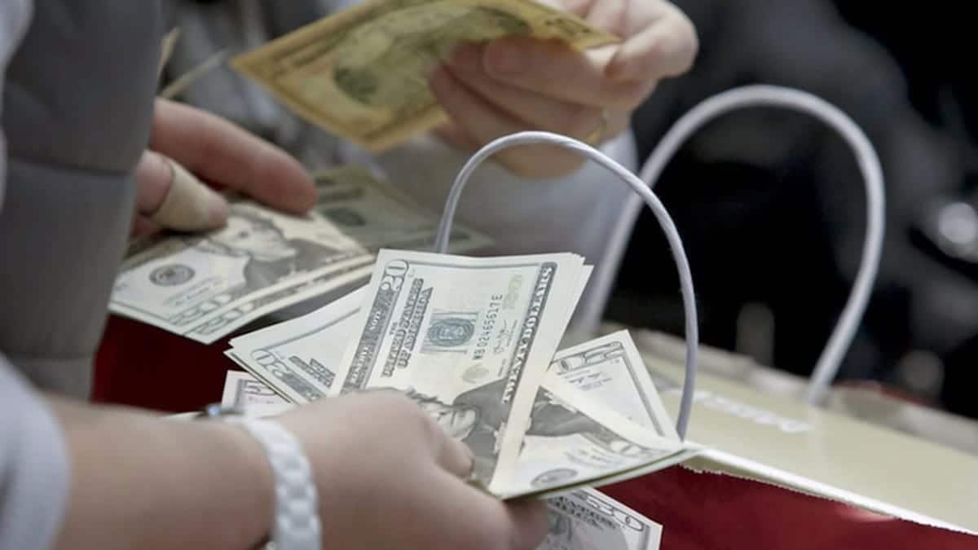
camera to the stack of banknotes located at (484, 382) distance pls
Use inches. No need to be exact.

23 inches.

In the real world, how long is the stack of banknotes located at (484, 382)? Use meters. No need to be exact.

0.17 meters.

